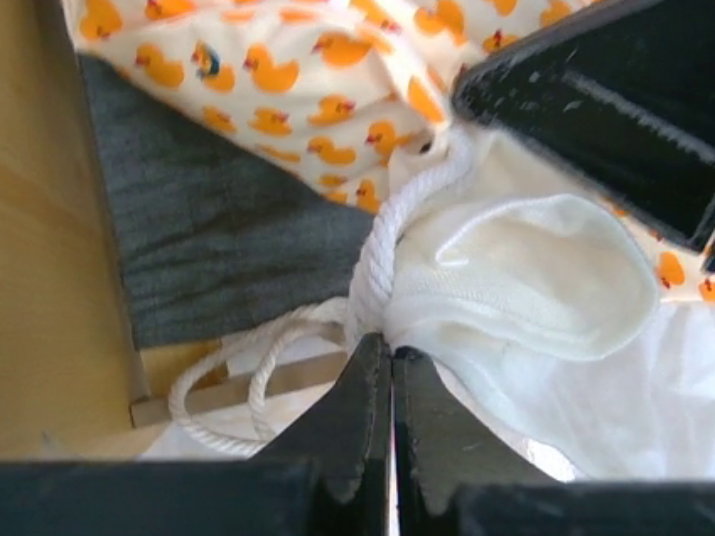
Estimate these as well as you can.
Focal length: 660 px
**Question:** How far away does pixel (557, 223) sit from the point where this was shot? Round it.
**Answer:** Close to 17 cm.

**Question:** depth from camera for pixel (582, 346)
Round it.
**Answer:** The camera is 16 cm from pixel (582, 346).

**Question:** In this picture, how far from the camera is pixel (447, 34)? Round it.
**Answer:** Roughly 19 cm from the viewpoint.

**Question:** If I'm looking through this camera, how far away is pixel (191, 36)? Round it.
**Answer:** I'd say 20 cm.

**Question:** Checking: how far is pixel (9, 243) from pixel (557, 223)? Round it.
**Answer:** Close to 14 cm.

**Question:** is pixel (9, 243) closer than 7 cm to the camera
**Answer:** No.

